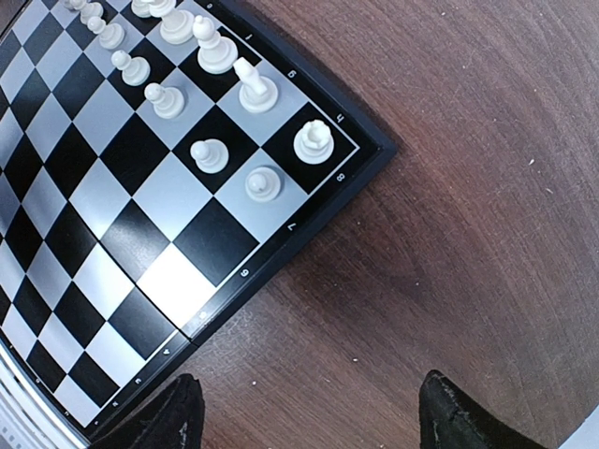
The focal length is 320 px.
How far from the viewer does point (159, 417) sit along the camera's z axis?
0.064 m

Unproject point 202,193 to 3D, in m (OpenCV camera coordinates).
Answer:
(-0.048, -0.014, 0.145)

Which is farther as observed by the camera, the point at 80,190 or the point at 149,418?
the point at 80,190

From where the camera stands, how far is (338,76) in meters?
0.157

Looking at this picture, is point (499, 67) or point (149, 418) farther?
point (499, 67)

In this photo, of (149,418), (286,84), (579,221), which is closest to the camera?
(149,418)

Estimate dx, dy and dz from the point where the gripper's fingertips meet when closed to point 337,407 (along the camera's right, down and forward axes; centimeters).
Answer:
(1.8, 5.7, 7.8)

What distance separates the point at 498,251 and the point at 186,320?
0.178 metres

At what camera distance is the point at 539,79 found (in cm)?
15.7

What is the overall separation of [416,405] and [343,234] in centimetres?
12.1

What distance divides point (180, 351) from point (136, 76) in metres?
0.145

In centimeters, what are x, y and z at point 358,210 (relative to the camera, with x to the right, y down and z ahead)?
(2.8, -0.6, 16.2)

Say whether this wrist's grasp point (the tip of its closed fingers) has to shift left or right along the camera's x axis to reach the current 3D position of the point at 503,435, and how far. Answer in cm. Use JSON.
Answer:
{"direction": "right", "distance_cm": 4.3}

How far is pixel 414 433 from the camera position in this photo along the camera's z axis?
0.172 meters

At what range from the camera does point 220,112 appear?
142 mm

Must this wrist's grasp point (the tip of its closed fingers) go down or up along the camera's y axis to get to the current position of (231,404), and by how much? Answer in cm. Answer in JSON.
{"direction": "down", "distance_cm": 5.7}

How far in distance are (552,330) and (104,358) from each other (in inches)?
11.59

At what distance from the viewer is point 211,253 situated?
14.7cm

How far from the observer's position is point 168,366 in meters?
0.151

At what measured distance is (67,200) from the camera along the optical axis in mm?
144

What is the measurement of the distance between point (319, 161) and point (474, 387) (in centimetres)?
17.5

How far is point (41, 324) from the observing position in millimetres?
149

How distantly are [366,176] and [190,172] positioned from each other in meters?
0.083

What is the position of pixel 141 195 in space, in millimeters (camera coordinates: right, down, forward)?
(-81, -14, 144)

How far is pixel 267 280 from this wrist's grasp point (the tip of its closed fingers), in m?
0.066

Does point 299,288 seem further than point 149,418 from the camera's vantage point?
Yes

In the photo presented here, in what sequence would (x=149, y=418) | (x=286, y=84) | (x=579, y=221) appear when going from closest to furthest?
(x=149, y=418)
(x=286, y=84)
(x=579, y=221)
